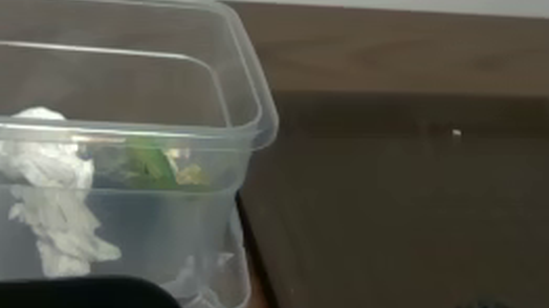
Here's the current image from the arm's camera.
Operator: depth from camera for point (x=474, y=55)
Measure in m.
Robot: 0.614m
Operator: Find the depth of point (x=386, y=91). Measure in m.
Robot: 0.528m
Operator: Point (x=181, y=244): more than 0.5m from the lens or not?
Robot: no
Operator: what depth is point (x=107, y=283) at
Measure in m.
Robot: 0.260m
